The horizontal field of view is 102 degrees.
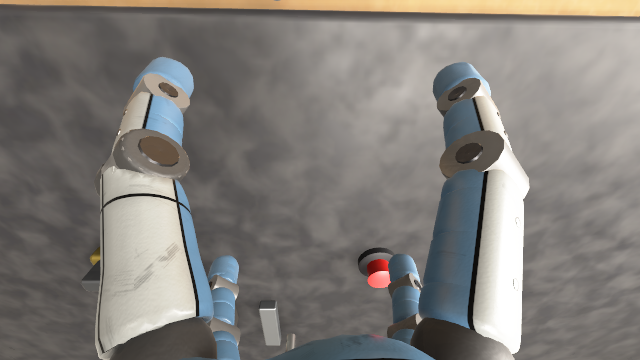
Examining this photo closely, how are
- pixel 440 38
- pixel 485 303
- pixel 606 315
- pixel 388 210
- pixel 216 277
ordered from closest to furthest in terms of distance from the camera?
pixel 485 303
pixel 216 277
pixel 440 38
pixel 388 210
pixel 606 315

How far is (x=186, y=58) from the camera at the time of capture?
9.73 inches

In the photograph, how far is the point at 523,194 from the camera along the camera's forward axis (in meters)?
0.06

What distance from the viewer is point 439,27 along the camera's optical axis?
236mm

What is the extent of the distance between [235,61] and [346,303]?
42.8cm

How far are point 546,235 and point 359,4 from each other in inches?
37.57

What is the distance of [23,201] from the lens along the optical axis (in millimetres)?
337

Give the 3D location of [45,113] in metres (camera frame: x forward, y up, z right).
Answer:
(0.274, 0.070, -0.290)

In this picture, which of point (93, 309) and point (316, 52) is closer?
point (316, 52)

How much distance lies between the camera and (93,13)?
22.7cm

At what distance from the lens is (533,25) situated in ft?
0.78

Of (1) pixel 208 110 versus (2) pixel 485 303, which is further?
(1) pixel 208 110

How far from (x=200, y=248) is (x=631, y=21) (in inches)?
21.59

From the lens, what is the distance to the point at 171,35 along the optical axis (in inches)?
9.31

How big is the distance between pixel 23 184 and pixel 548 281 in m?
0.79

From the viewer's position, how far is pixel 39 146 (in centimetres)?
29.5

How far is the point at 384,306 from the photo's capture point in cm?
48.2

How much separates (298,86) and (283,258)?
0.26 metres

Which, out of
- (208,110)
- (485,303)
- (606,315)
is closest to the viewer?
(485,303)

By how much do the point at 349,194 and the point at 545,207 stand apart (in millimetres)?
272

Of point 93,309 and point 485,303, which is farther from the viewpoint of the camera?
point 93,309

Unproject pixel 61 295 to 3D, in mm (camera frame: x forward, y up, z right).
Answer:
(448, -199, -446)

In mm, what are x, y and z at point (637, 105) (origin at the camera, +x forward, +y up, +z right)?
(279, 80, 342)
